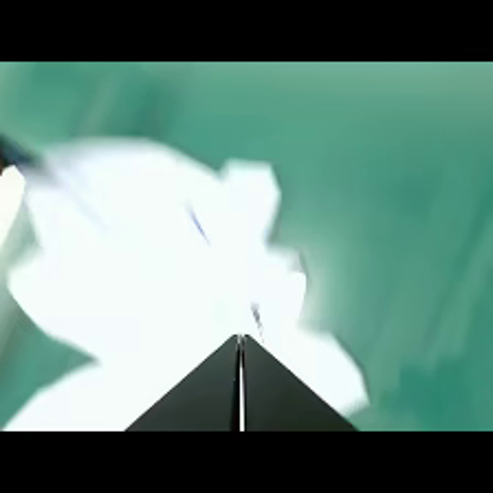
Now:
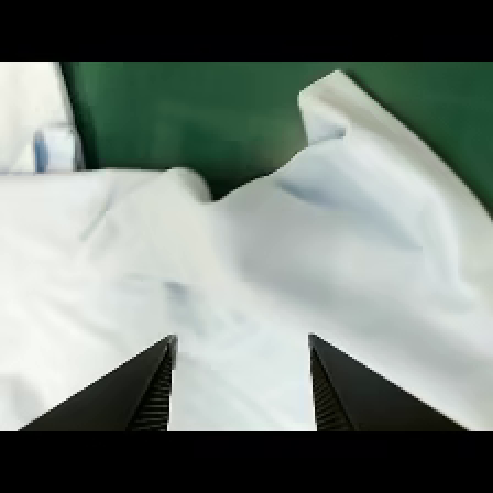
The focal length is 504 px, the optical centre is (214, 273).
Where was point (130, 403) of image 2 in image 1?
on the gripper
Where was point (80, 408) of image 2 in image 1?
on the gripper
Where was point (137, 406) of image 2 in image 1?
on the gripper
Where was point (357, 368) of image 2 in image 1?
on the gripper
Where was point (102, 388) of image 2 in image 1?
on the gripper
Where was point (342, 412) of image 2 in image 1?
on the gripper
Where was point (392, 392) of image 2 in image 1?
on the gripper
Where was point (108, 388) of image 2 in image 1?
on the gripper
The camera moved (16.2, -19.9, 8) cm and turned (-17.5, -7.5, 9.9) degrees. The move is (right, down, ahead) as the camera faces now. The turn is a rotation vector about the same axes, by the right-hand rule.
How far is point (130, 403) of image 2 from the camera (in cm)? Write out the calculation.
Same point in image 1: it moves with the camera, so can't triangulate
Depth ≈ 12.2 cm
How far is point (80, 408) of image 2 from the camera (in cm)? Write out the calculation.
Same point in image 1: it moves with the camera, so can't triangulate
Depth ≈ 11.5 cm
